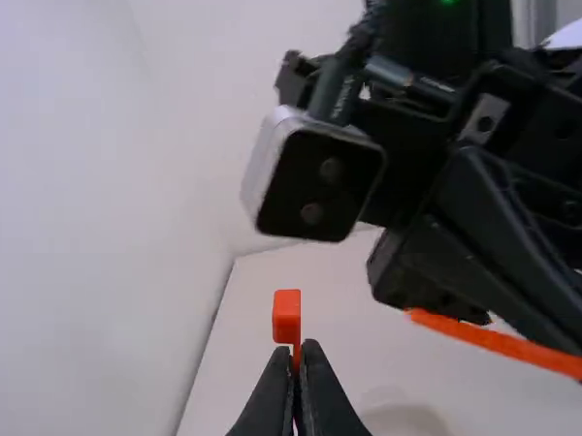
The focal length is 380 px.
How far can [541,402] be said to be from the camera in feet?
1.508

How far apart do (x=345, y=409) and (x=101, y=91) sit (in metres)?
0.706

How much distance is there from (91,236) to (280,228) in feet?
1.592

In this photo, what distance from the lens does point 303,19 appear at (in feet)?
2.552

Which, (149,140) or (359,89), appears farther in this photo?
(149,140)

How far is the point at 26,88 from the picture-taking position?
48.2cm

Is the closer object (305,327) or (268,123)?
(268,123)

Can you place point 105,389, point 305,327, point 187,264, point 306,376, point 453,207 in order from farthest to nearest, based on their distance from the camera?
point 187,264 > point 305,327 > point 105,389 > point 453,207 > point 306,376

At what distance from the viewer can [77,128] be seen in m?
0.558

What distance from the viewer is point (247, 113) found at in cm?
87.0

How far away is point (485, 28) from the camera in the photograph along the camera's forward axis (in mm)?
201

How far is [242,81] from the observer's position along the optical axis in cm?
83.8

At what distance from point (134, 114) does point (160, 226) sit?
0.714 ft

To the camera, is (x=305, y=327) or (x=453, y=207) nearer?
(x=453, y=207)

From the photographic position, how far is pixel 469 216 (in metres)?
0.117

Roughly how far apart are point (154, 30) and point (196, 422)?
757 mm

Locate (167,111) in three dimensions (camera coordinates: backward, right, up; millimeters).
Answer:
(-865, -281, 241)

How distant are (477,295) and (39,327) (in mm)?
461

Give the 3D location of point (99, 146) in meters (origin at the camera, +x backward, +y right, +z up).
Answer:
(-0.599, -0.302, 0.112)

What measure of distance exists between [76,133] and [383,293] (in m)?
0.552

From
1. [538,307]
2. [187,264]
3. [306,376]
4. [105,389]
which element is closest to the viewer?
[306,376]

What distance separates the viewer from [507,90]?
13.5 centimetres

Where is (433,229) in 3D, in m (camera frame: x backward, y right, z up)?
(-0.130, 0.049, -0.004)
